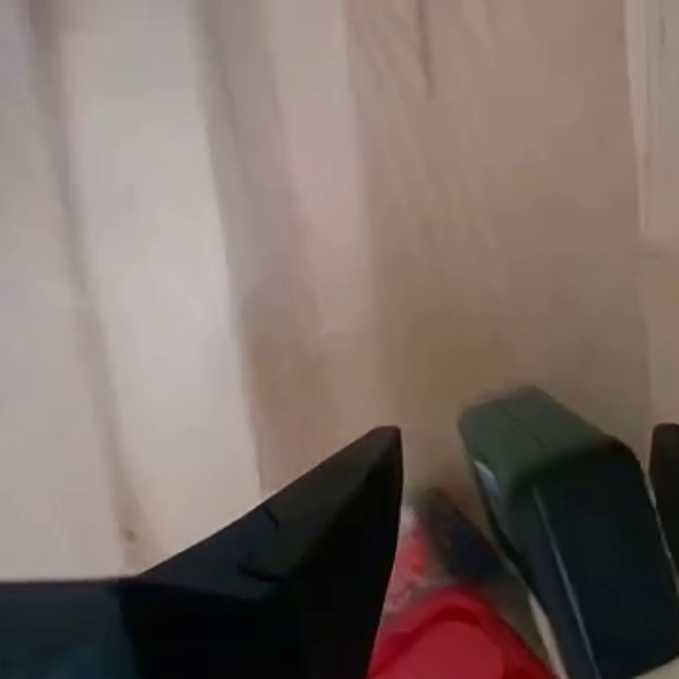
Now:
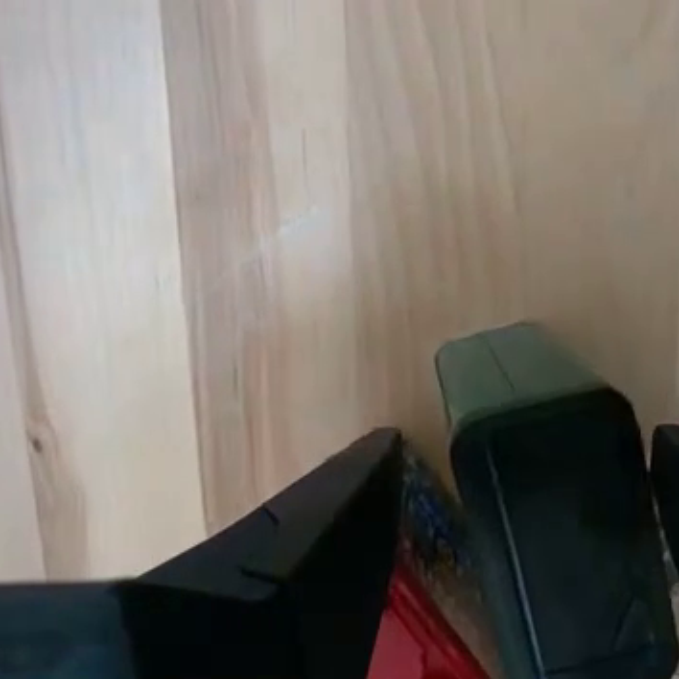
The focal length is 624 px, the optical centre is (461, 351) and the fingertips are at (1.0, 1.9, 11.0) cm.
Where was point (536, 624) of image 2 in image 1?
[585, 621]
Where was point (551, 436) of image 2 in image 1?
[580, 480]
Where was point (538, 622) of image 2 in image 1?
[586, 620]
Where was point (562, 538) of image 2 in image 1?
[598, 553]
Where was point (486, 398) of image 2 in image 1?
[525, 457]
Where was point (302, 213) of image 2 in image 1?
[337, 316]
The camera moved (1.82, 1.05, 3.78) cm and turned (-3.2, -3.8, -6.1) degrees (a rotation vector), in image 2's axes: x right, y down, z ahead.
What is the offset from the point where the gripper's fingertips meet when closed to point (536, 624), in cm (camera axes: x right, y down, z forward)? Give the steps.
Match in image 1: (585, 621)
Lens distortion: small
With the camera's turn undone = (585, 621) rotated by (3.2, 3.8, 6.1) degrees = (598, 598)
Shift in x = 598 - 536 = 62 px
Pixels from centre = 598 - 461 = 137 px
Depth = (focal length × move right - pixels from centre × move ahead) / shift = (624 × 1.82 - 137 × 3.78) / 62 = (1135.68 - 517.86) / 62 = 617.82 / 62 = 10.0 cm
Right of the camera = (x - centre x) × depth / focal length = (536 - 461) × 10.0 / 624 = 1.2 cm
Down from the camera = (y - centre y) × depth / focal length = (624 - 351) × 10.0 / 624 = 4.4 cm
From the fingertips = (right, down, depth) - fingertips = (1.2, 4.4, 10.0) - (1.0, 1.9, 11.0) = (0.2, 2.5, -1.0) cm
Would the fingertips close on that exact spot? no
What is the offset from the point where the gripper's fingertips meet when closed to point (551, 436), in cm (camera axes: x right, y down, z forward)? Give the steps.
Match in image 1: (580, 480)
Lens distortion: small
With the camera's turn undone = (580, 480) rotated by (3.2, 3.8, 6.1) degrees = (609, 460)
Shift in x = 609 - 551 = 58 px
Pixels from centre = 609 - 461 = 148 px
Depth = (focal length × move right - pixels from centre × move ahead) / shift = (624 × 1.82 - 148 × 3.78) / 58 = (1135.68 - 559.44) / 58 = 576.24 / 58 = 9.9 cm
Right of the camera = (x - centre x) × depth / focal length = (551 - 461) × 9.9 / 624 = 1.4 cm
Down from the camera = (y - centre y) × depth / focal length = (436 - 351) × 9.9 / 624 = 1.3 cm
From the fingertips = (right, down, depth) - fingertips = (1.4, 1.3, 9.9) - (1.0, 1.9, 11.0) = (0.4, -0.6, -1.1) cm
Would the fingertips close on that exact spot? yes
